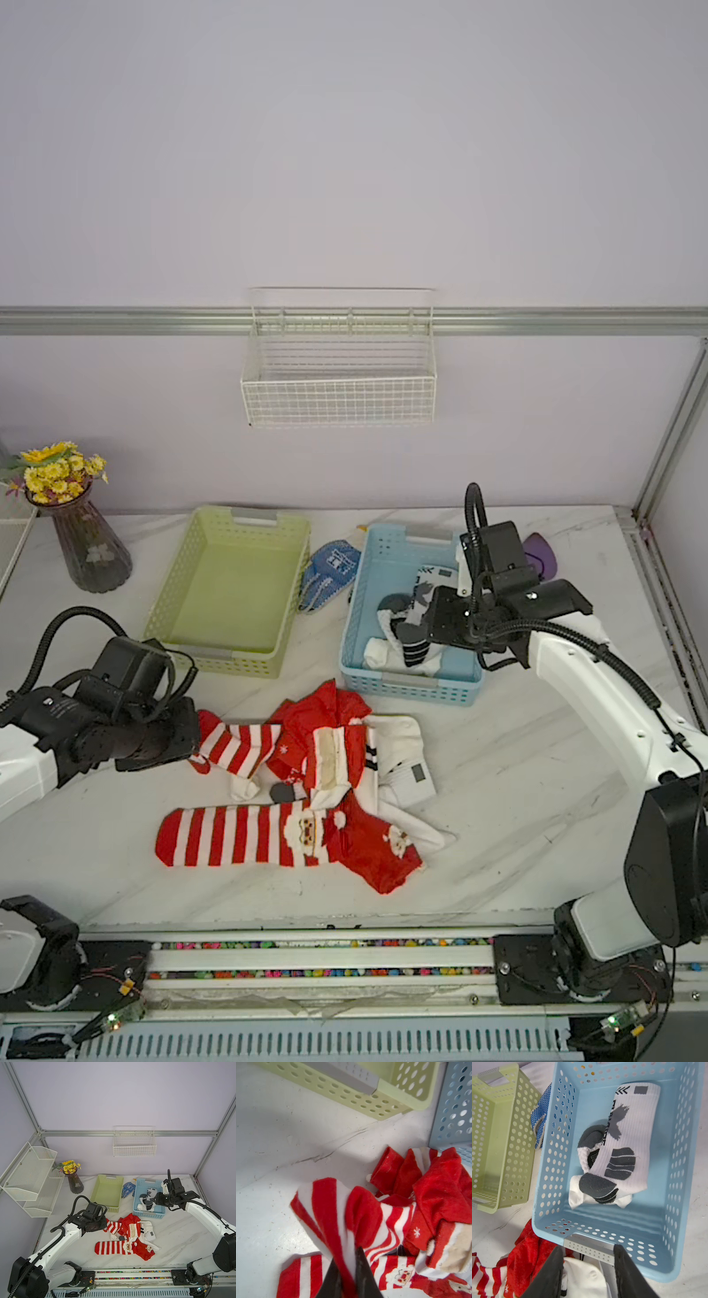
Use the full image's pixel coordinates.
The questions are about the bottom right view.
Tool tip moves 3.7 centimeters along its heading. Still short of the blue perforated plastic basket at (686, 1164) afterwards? Yes.
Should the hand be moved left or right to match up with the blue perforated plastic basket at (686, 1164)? Right, no doubt.
